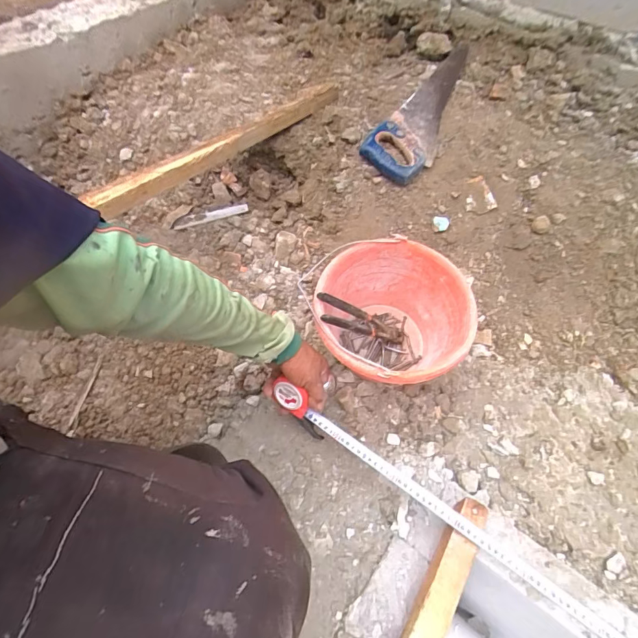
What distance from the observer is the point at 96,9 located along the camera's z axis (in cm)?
86.0

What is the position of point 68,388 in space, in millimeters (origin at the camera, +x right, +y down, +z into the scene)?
(-387, 108, 630)

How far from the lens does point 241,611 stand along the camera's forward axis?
0.215 metres

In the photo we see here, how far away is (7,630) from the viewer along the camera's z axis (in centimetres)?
22.6

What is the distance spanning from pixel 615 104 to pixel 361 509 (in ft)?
3.453

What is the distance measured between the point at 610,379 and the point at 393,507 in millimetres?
462

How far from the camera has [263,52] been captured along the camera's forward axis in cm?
99.6

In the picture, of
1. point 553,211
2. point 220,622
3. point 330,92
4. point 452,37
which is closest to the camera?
point 220,622

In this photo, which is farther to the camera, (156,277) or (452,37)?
(452,37)

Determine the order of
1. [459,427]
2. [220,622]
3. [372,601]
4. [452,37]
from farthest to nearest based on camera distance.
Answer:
[452,37] → [459,427] → [372,601] → [220,622]

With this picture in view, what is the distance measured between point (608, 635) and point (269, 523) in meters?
0.516

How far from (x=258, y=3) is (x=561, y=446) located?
1237 millimetres

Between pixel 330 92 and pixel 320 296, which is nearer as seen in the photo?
pixel 320 296

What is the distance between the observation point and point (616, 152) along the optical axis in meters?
0.880

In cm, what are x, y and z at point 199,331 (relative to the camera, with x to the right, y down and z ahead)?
(-13.7, 1.5, 46.9)

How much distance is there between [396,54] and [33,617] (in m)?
1.252

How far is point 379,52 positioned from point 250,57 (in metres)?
0.346

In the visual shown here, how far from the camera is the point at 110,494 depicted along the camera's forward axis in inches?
10.29

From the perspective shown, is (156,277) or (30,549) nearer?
(30,549)

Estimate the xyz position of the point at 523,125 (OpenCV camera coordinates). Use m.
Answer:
(0.458, -0.432, 0.911)

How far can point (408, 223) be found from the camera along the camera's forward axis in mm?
809

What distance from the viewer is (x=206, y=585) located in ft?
0.709

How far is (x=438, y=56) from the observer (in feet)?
3.402
